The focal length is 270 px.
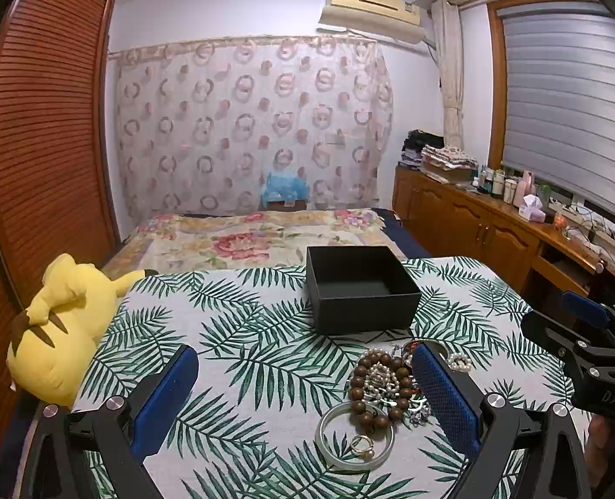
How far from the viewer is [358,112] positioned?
1.968 metres

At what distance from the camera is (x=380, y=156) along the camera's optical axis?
7.096 feet

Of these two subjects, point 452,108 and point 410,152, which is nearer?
point 452,108

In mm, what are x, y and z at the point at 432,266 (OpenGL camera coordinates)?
(241, -30, -474)

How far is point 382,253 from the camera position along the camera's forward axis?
0.408m

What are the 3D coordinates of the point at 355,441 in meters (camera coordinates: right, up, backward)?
(0.044, -0.168, -0.187)

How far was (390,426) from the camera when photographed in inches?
7.81

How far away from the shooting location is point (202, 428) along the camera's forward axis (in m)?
0.188

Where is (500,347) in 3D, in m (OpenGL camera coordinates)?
(0.269, -0.130, -0.278)

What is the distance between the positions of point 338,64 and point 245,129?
0.938 meters

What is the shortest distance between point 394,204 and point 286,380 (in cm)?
233.7

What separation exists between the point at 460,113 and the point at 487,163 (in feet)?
1.646

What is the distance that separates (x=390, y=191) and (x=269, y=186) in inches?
42.82

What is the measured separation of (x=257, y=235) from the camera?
4.212 ft

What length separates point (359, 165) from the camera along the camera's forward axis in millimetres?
2163

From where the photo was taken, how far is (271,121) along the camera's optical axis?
1.927m

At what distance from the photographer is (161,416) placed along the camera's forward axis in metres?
0.065

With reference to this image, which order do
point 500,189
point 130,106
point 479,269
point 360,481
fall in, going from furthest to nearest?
point 130,106 → point 500,189 → point 479,269 → point 360,481

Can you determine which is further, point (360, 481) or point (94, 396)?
point (94, 396)

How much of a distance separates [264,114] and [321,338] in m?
2.003

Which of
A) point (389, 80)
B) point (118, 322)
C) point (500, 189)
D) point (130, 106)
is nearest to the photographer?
point (118, 322)

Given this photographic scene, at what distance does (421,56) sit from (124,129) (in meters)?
2.633

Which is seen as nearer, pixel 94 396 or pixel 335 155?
pixel 94 396
